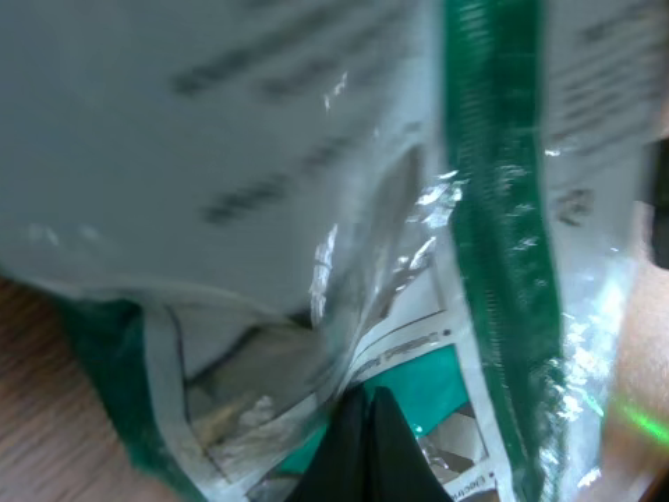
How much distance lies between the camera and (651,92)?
0.132 metres

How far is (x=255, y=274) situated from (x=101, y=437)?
4.1cm

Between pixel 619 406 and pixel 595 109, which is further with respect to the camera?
pixel 619 406

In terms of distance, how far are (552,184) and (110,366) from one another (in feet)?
0.368

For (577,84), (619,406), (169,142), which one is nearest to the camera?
(169,142)

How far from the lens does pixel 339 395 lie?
0.094 meters

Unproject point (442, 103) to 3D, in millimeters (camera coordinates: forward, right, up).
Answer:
(92, 22, 30)

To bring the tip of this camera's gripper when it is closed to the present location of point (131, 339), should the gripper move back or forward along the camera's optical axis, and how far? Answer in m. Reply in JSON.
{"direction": "back", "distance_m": 0.019}

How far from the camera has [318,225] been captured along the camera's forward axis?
0.083 meters

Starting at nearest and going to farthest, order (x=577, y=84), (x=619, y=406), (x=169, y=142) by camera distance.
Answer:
(x=169, y=142) → (x=577, y=84) → (x=619, y=406)

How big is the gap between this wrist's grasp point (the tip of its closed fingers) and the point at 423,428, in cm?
2.6

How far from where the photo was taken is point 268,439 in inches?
3.60

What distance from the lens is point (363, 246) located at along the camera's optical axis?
8.8 centimetres

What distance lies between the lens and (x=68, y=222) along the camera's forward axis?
6.7 centimetres

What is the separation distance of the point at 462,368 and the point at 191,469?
66 mm

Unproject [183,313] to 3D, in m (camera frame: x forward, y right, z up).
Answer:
(0.077, -0.025, -0.010)

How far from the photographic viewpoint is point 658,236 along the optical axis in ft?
0.326

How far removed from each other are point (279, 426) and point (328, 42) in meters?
0.072

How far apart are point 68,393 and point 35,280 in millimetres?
22

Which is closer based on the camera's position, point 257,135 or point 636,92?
point 257,135

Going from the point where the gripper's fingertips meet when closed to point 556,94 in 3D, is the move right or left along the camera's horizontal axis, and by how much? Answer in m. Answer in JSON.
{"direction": "right", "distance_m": 0.050}

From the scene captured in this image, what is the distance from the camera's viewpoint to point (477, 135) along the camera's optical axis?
9.8 cm

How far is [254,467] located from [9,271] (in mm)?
57

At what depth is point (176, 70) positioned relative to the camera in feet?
0.218

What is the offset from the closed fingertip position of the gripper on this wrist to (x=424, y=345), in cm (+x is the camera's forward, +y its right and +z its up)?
(0.9, 1.4, 1.2)

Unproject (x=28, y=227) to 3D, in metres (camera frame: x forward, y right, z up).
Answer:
(0.065, -0.042, 0.003)
